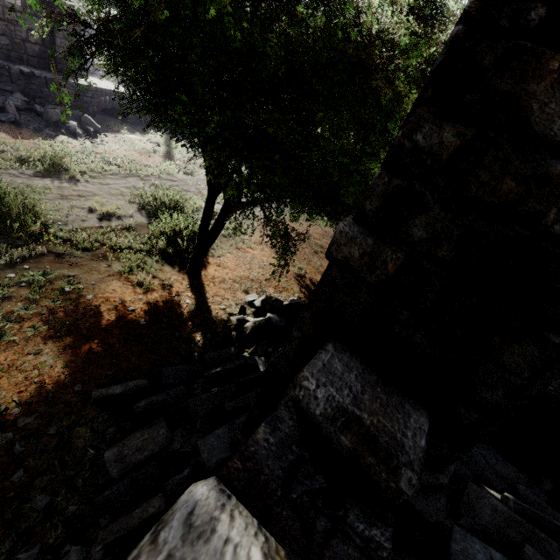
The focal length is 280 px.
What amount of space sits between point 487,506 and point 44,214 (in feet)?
32.0

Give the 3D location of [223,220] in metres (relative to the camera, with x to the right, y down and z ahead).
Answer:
(-1.19, -1.27, 5.93)

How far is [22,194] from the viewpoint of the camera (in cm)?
702

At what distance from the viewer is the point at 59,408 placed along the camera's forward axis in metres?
3.65

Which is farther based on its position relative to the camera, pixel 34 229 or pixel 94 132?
pixel 94 132

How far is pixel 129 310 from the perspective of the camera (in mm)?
5383

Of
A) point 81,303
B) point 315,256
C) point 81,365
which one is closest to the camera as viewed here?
point 81,365

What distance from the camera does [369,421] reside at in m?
1.56

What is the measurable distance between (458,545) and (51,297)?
659cm

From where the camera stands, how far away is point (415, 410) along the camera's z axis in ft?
5.76

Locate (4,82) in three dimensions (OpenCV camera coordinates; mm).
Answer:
(-11203, -8032, 11398)

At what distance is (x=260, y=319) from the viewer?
19.3ft

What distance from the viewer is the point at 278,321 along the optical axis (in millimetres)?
5941

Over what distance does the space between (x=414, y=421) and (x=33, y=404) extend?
4441 millimetres

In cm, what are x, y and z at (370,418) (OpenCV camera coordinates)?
(51, 78, 157)

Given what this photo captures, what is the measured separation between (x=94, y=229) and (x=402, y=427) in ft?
26.3

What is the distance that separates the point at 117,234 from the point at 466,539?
845cm

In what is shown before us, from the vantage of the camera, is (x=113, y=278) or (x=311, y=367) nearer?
(x=311, y=367)

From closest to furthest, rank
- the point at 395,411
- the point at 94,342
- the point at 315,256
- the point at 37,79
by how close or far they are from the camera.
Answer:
the point at 395,411, the point at 94,342, the point at 315,256, the point at 37,79

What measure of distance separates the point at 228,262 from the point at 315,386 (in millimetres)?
6884

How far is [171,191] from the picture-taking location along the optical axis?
28.9 ft

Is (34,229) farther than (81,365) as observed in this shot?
Yes

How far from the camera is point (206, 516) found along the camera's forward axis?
2.86 ft
